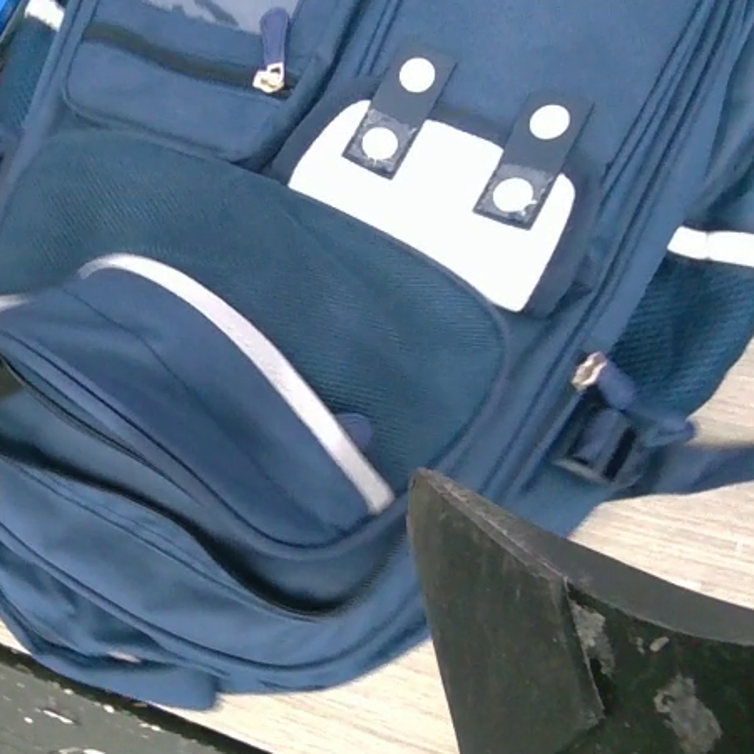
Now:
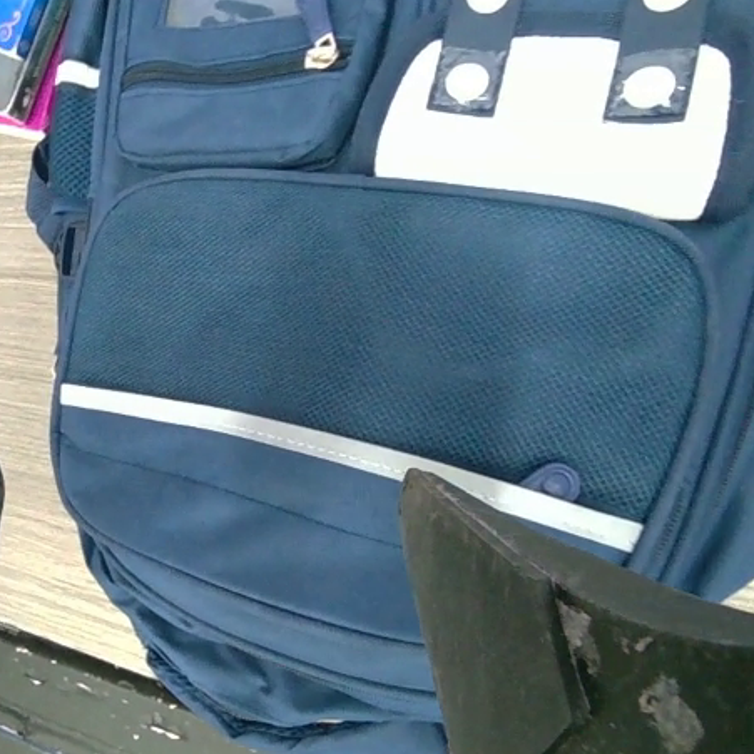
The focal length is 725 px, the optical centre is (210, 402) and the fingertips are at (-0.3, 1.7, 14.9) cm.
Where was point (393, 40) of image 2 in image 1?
[331, 88]
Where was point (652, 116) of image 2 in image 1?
[508, 219]
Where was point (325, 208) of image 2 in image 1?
[239, 199]
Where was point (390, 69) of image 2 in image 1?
[322, 112]
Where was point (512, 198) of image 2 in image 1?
[392, 242]
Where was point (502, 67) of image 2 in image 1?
[410, 141]
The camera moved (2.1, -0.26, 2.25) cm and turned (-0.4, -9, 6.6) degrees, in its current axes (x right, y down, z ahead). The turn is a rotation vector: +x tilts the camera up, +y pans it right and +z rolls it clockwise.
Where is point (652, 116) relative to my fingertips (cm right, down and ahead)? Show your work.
Match in image 1: (508, 219)
Lens distortion: too large to triangulate
Depth: about 23.5 cm
Right of the camera: about 14.5 cm
Down from the camera: about -9.4 cm
Offset = (right, down, depth) - fingertips = (14.5, -9.4, 23.5) - (-0.3, 1.7, 14.9) = (14.8, -11.1, 8.6) cm
Would the fingertips close on that exact spot? no
